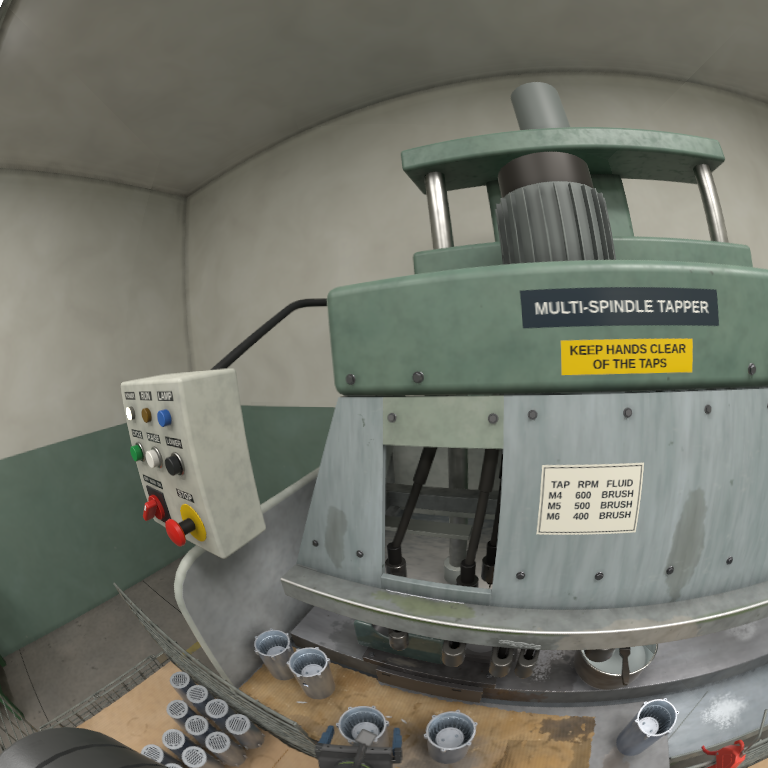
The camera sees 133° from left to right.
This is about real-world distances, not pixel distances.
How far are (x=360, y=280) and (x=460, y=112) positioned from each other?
1.070 m

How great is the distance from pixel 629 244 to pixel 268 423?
207.4 centimetres

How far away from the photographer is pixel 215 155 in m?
1.664

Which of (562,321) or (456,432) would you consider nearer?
(562,321)

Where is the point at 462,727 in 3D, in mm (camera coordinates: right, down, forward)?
(147, 644, 367)

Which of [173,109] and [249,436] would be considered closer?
[173,109]

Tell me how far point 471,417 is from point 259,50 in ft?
5.643

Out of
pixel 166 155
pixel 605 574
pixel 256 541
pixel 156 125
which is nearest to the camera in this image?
pixel 605 574

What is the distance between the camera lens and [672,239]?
509 mm

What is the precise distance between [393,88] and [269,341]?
5.483 ft

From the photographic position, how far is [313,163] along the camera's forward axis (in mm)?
1638

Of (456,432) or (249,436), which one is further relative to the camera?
(249,436)

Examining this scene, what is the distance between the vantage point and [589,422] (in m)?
0.380

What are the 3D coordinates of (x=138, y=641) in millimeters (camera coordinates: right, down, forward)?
(-1426, 1496, 1122)

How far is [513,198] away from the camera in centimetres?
44.8

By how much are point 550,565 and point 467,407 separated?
265 millimetres

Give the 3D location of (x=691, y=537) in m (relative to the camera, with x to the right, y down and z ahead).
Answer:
(0.442, 0.221, 0.292)

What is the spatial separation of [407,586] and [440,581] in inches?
23.07

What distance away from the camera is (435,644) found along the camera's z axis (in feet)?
1.701

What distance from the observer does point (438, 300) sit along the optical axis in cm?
44.1

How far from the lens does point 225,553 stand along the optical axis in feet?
1.271

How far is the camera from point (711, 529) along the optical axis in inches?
10.92

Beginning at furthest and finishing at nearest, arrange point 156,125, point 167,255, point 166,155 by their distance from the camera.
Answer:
point 167,255 → point 166,155 → point 156,125
